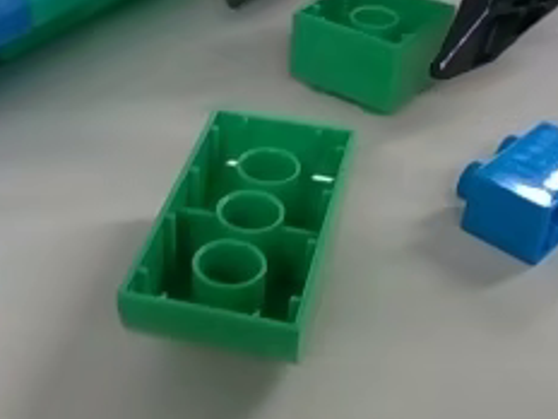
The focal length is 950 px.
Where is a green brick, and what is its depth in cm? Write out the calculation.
Location: (229, 268)
Opposite edges: (163, 213), (327, 249)
Size in pixels = √((327 − 163)² + (249 − 213)²) = 168 px
Actual size ≈ 3.2 cm
Depth = focal length × actual size / size in pixels = 950 × 3.2 / 168 = 18.1 cm
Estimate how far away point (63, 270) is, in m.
0.196
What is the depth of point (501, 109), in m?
0.250
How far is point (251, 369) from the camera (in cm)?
17.6
